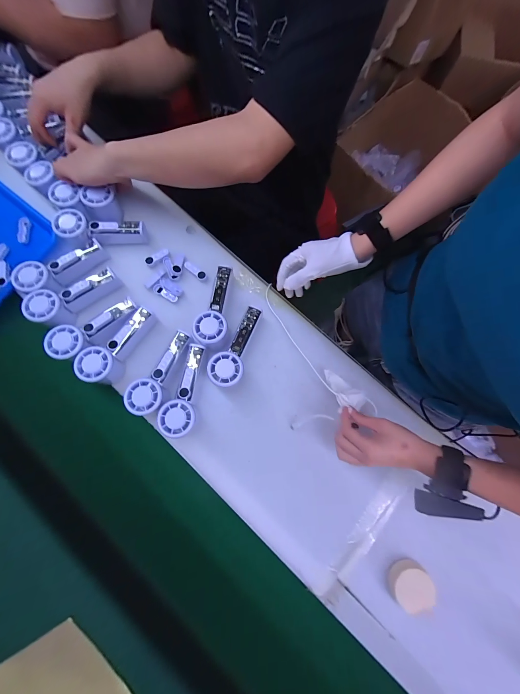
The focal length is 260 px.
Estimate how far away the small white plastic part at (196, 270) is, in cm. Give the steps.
Opposite edges: (184, 262), (206, 279)
Real span ≈ 5.3 cm
Apparent span = √((206 − 184)² + (279 − 262)²) = 28 px
Distance = focal length × real span ÷ apparent span = 260 × 5.3 ÷ 28 = 49.2 cm
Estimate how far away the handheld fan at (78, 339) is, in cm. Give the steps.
Opposite edges: (43, 347), (135, 310)
Real span ≈ 17.3 cm
Apparent span = √((135 − 43)² + (347 − 310)²) = 99 px
Distance = focal length × real span ÷ apparent span = 260 × 17.3 ÷ 99 = 45.4 cm
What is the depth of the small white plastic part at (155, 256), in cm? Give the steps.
Opposite edges: (146, 263), (169, 251)
Real span ≈ 5.1 cm
Apparent span = √((169 − 146)² + (263 − 251)²) = 26 px
Distance = focal length × real span ÷ apparent span = 260 × 5.1 ÷ 26 = 51.0 cm
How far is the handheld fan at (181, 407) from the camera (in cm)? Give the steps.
Opposite edges: (204, 347), (163, 435)
Real span ≈ 16.0 cm
Apparent span = √((204 − 163)² + (435 − 347)²) = 97 px
Distance = focal length × real span ÷ apparent span = 260 × 16.0 ÷ 97 = 42.9 cm
